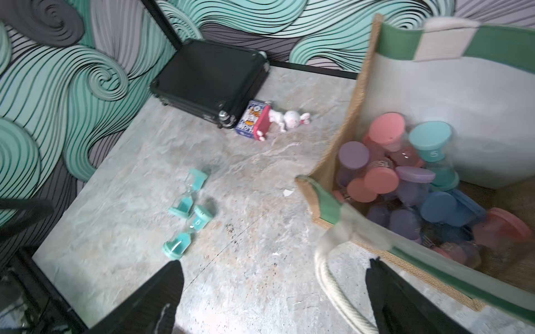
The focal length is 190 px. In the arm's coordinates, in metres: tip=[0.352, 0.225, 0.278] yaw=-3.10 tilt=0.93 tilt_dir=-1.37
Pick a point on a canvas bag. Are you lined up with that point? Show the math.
Canvas bag: pixel (463, 110)
Spot straight below the gripper: (303, 265)
Error right in the picture ≈ 0.192 m
Error up in the picture ≈ 0.145 m
Picture right, in the arm's axes = (cos(yaw), sin(yaw)) = (cos(-3.10), sin(-3.10)) = (-0.999, -0.042)
Picture up, in the arm's axes = (-sin(yaw), cos(yaw)) = (0.042, -0.999)
Move = error right × picture right + error up × picture up = 0.192 × (-0.999, -0.042) + 0.145 × (0.042, -0.999) = (-0.186, -0.153) m
Goal = tip + move = (0.352, 0.225) + (-0.186, -0.153) = (0.166, 0.072) m
Distance to move = √((-0.186)² + (-0.153)²) = 0.241 m
Lined up (within 0.02 m)? 0.241 ≥ 0.02, so no
